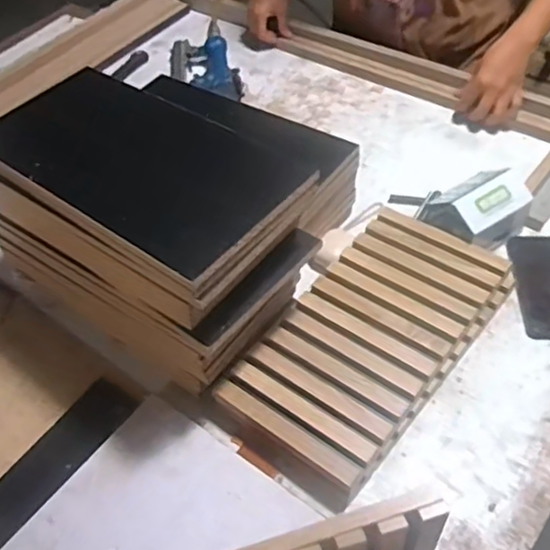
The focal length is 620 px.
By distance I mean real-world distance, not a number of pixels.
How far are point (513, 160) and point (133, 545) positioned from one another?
780 millimetres

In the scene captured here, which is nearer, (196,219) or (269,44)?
(196,219)

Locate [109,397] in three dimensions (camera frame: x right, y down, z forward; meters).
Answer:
(-0.193, 0.144, 0.717)

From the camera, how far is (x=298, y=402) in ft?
2.232

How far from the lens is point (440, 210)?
2.805ft

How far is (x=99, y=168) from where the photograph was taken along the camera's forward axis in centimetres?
81.6

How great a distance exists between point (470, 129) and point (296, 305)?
47.4cm

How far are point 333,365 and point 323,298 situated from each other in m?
0.102

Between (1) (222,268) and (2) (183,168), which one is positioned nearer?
(1) (222,268)

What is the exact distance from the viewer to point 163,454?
677mm

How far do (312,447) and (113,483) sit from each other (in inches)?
8.53

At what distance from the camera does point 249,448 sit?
67.5 centimetres

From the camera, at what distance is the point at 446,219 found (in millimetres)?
849

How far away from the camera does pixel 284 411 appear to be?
677mm

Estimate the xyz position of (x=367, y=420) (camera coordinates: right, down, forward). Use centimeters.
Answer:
(9.8, 15.4, 65.9)

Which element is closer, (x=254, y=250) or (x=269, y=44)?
(x=254, y=250)

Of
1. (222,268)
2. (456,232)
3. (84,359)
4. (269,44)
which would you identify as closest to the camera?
(222,268)

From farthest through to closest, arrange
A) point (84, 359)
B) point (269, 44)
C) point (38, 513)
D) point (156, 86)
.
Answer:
point (269, 44) → point (156, 86) → point (84, 359) → point (38, 513)

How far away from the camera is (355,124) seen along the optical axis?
1.053 metres

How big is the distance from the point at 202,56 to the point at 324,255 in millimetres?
588

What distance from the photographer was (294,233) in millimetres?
683

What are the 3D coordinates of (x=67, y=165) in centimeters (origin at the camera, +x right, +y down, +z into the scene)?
(-26.6, -14.1, 78.6)

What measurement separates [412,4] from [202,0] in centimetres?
45.6
